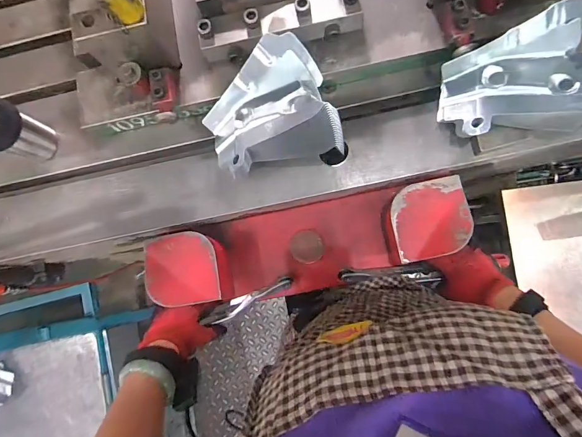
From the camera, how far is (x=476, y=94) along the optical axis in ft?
1.710

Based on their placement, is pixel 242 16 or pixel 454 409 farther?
pixel 242 16

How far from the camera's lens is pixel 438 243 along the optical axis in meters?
0.529

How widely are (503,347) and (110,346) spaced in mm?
1005

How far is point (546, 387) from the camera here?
0.213 meters

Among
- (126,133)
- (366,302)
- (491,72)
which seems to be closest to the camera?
(366,302)

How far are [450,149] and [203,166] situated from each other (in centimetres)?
41.9

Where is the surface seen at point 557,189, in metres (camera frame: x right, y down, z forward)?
(0.569, -0.063, 0.743)

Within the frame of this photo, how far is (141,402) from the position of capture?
428 millimetres

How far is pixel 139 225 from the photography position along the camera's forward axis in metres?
0.645

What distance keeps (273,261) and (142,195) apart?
257 millimetres

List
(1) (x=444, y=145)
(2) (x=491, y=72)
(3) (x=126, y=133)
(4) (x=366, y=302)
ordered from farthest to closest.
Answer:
(3) (x=126, y=133)
(1) (x=444, y=145)
(2) (x=491, y=72)
(4) (x=366, y=302)

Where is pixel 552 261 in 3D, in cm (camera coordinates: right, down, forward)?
(57.3, 9.4, 76.0)

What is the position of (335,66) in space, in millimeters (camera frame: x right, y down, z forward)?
(74, -251, 592)

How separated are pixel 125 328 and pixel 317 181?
2.465 feet

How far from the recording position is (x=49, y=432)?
0.944 m

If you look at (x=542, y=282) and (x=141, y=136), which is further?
(x=542, y=282)

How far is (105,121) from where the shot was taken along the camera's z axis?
0.614 meters

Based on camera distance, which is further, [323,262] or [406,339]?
[323,262]

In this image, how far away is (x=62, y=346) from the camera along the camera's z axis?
3.164 ft

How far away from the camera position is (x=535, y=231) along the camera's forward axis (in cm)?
77.2

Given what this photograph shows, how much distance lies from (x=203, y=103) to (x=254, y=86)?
0.115 metres

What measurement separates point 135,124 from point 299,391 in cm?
55.4
